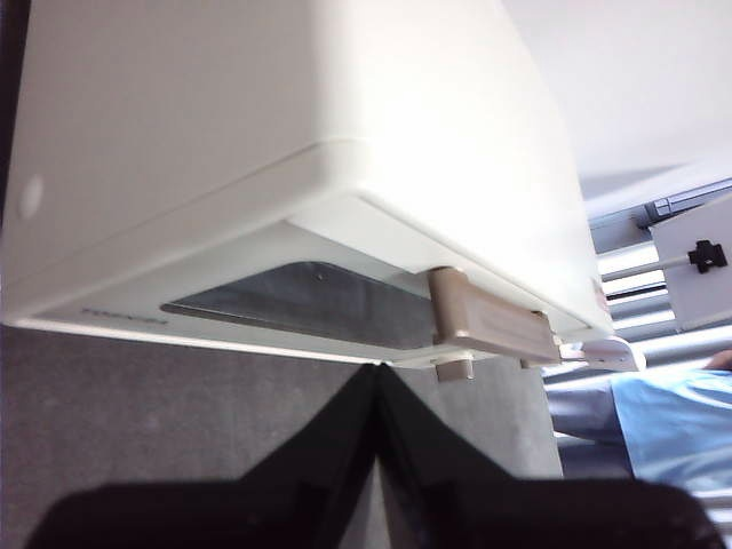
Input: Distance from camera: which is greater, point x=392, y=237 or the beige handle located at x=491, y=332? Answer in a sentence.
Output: The beige handle located at x=491, y=332 is more distant.
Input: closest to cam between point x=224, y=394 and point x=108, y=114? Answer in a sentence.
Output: It's point x=108, y=114.
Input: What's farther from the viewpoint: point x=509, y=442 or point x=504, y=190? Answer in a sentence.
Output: Point x=509, y=442 is the farther one.
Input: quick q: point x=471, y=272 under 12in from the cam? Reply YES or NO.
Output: YES
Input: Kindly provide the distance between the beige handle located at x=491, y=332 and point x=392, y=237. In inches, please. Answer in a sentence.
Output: It's about 2.7in.
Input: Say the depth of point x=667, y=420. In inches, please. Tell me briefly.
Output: Close to 55.9in.
